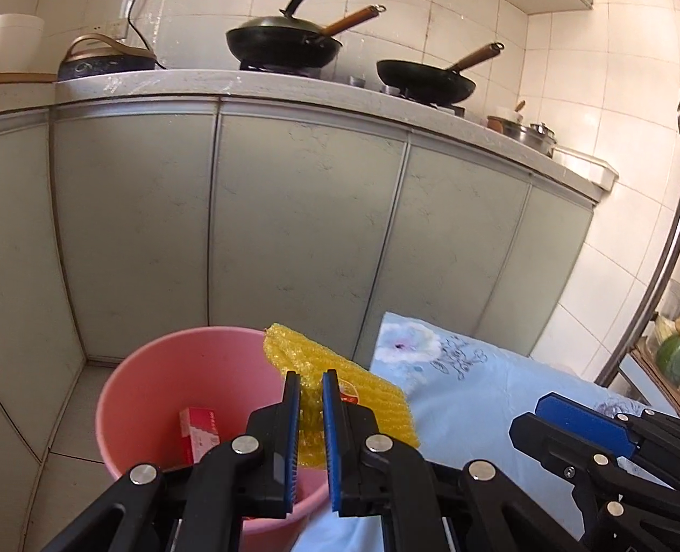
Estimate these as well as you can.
Out of the spot at pixel column 369, row 479 and the spot at pixel column 282, row 105, which one is the farther away? Format: JSON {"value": "spot at pixel column 282, row 105"}
From the camera's point of view, which is nearer: the spot at pixel column 594, row 363 or the spot at pixel column 395, row 122? Format: JSON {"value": "spot at pixel column 395, row 122"}
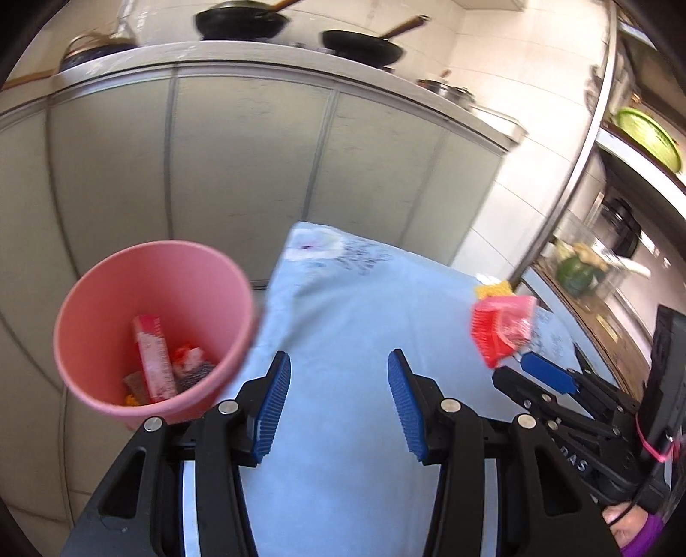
Out of the spot at pixel column 195, row 227 and the spot at pixel column 197, row 398, which one is the farther away? Format: JSON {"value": "spot at pixel column 195, row 227"}
From the camera's point of view, which is nearer: the spot at pixel column 531, row 220 or the spot at pixel column 242, row 139? Format: JSON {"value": "spot at pixel column 242, row 139"}
